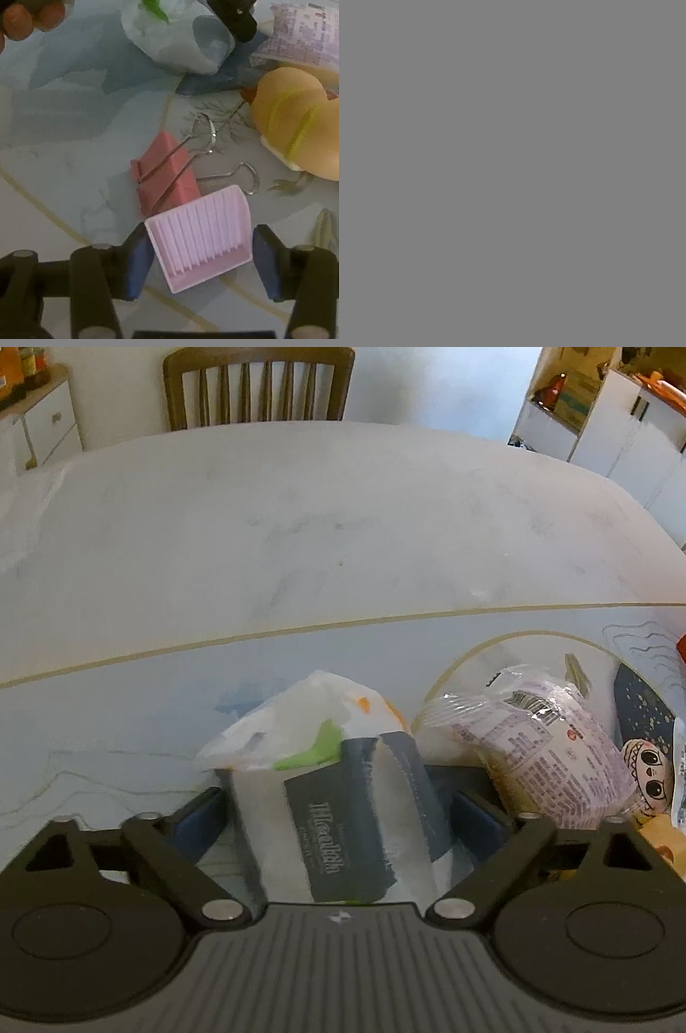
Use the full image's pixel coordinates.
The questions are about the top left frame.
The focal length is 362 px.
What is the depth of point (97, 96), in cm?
24.7
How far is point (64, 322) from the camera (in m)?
0.15
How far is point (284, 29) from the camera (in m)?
0.21
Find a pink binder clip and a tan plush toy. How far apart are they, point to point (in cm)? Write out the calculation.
Pink binder clip: at (164, 169), depth ≈ 18.1 cm
Tan plush toy: at (309, 131), depth ≈ 17.0 cm
Offset across the image ≈ 7.4 cm
Depth offset = 18.1 - 17.0 = 1.1 cm
Straight-line distance = sqrt(offset across the image^2 + depth offset^2) = sqrt(7.4^2 + 1.1^2) = 7.5 cm
